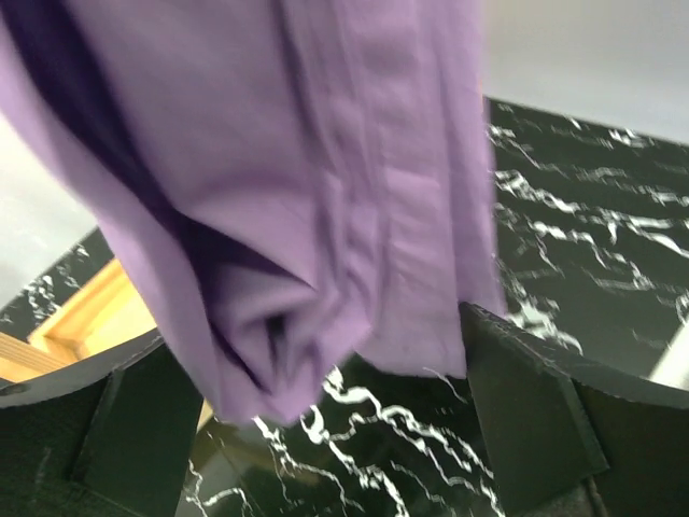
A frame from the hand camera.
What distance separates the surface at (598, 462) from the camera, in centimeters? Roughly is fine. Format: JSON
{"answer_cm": 7}
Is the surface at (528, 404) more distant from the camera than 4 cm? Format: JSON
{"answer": true}
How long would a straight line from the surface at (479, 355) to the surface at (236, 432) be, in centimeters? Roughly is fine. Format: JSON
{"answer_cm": 33}
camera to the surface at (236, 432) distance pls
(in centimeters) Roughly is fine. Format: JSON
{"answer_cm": 39}
